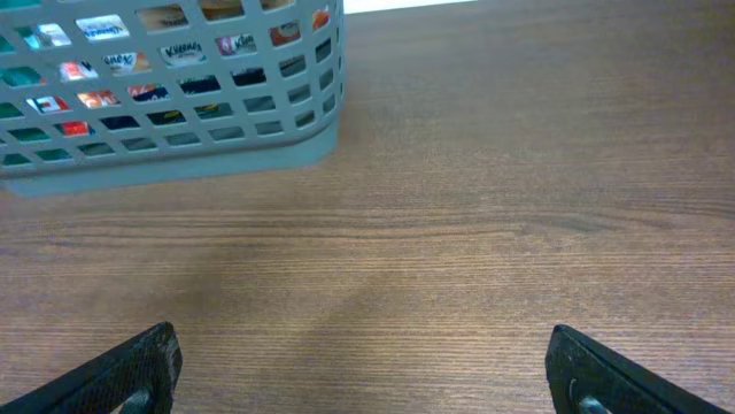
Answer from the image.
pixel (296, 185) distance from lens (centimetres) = 31.9
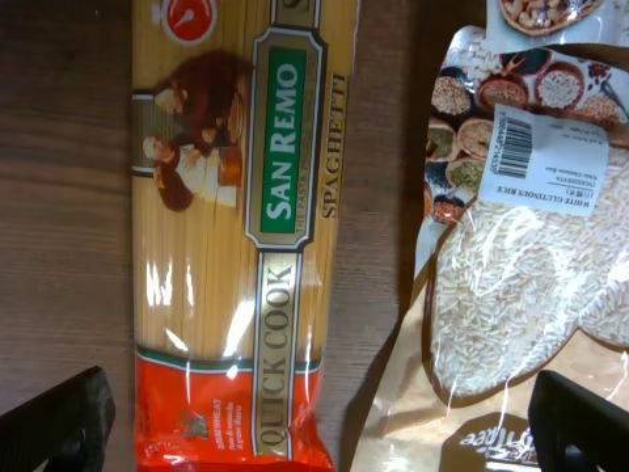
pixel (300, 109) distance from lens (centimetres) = 15.5
